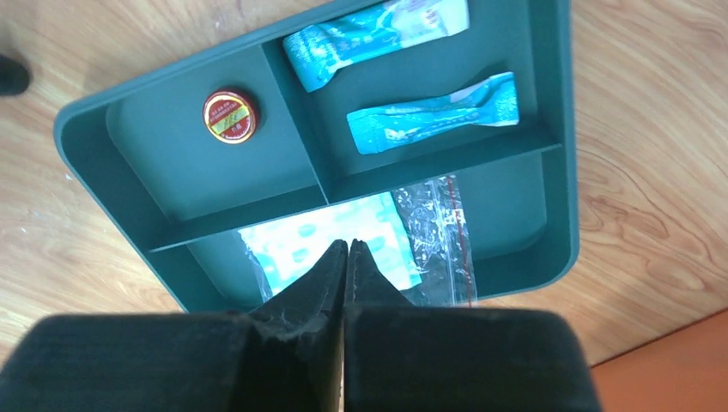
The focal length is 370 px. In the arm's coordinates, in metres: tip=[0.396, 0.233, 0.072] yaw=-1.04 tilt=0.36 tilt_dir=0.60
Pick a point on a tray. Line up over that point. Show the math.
Tray: at (183, 186)
Spot straight below the gripper: (350, 208)
Gap right in the image ≈ -0.092 m
Gap up in the image ≈ -0.001 m
Image right, in the arm's axes = (cos(yaw), sin(yaw)) = (cos(-1.04), sin(-1.04)) = (0.506, -0.862)
Image up, in the arm's axes = (-sin(yaw), cos(yaw)) = (0.862, 0.506)
Move = gap right × image right + gap up × image up = -0.092 × (0.506, -0.862) + (-0.001) × (0.862, 0.506) = (-0.047, 0.079) m
Goal = tip + move = (0.396, 0.233) + (-0.047, 0.079) = (0.349, 0.312) m
Distance to move = √((-0.047)² + 0.079²) = 0.092 m
Lined up before the move (within 0.02 m)? 0.092 ≥ 0.02, so no
